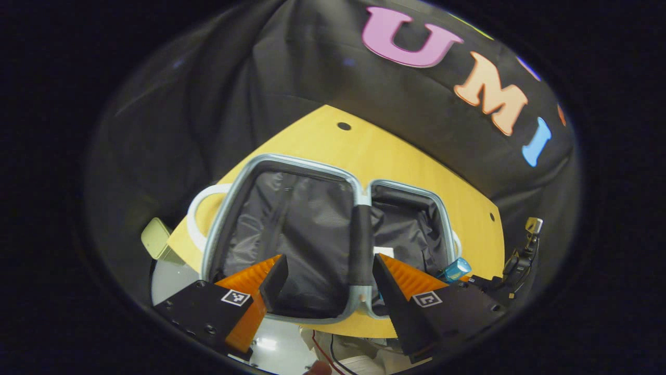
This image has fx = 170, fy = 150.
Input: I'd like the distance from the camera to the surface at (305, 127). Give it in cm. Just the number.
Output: 51.1
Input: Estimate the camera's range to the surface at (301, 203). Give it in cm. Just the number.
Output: 29.0
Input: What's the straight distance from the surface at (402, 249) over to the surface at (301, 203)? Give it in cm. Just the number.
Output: 23.7
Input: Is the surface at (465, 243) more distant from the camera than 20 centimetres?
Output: Yes
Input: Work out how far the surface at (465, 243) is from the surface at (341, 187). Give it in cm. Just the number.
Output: 47.2
